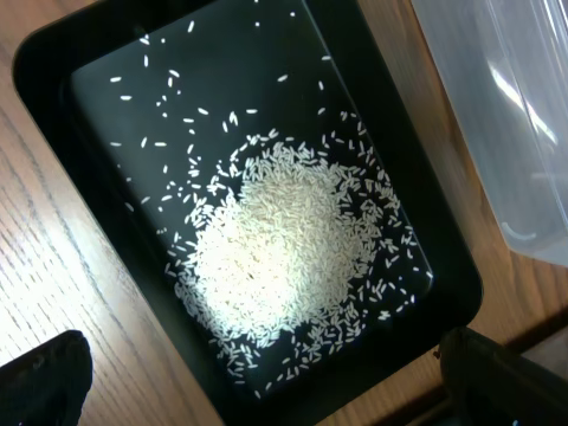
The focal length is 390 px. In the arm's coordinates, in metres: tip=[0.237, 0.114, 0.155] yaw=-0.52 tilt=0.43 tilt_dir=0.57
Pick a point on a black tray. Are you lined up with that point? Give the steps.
Black tray: at (62, 49)
Where the gripper would land: (211, 246)
Offset right in the picture ≈ -0.083 m
Offset up in the picture ≈ 0.113 m
Picture right, in the arm's axes = (cos(yaw), sin(yaw)) = (cos(-0.52), sin(-0.52)) = (0.868, -0.497)
Picture up, in the arm's axes = (-sin(yaw), cos(yaw)) = (0.497, 0.868)
Move = offset right × picture right + offset up × picture up = -0.083 × (0.868, -0.497) + 0.113 × (0.497, 0.868) = (-0.016, 0.139) m
Target = tip + move = (0.237, 0.114) + (-0.016, 0.139) = (0.221, 0.253) m
Length of the move = √((-0.016)² + 0.139²) = 0.140 m
Lined up (within 0.02 m)? 0.140 ≥ 0.02, so no
